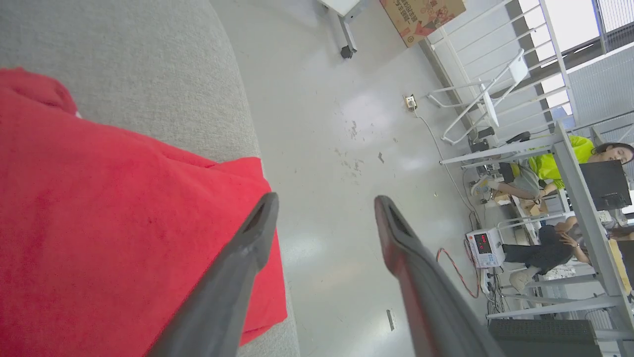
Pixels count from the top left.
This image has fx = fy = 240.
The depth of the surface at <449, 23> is 8.4 ft.
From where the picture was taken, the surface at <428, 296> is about 0.2 ft away.
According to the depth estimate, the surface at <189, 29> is 0.8 ft from the camera.
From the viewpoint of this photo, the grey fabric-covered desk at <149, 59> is 0.6 ft away.
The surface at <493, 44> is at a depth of 8.4 ft.
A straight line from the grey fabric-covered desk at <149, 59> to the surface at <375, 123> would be 4.3 ft long.
